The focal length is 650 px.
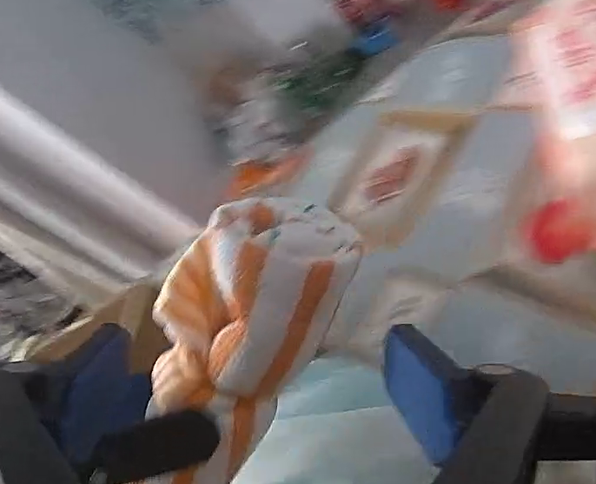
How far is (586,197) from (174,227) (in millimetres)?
1569

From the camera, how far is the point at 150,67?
1.965 metres

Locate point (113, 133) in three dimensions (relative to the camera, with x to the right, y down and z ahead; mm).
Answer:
(-519, -306, 1773)

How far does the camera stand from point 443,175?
0.510 meters

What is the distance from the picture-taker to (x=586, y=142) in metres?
0.327

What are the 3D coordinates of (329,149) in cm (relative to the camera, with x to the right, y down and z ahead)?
(3.4, -9.8, 68.6)

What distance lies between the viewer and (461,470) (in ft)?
0.238

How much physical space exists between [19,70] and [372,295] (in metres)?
1.473

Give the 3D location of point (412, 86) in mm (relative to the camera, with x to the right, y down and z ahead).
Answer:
(113, -151, 620)

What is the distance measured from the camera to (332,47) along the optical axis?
1856mm

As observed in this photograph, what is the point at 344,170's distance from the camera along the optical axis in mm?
641

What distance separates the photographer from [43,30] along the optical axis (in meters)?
1.723

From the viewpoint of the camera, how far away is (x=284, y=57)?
1.906 metres

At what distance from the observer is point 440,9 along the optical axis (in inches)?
65.65
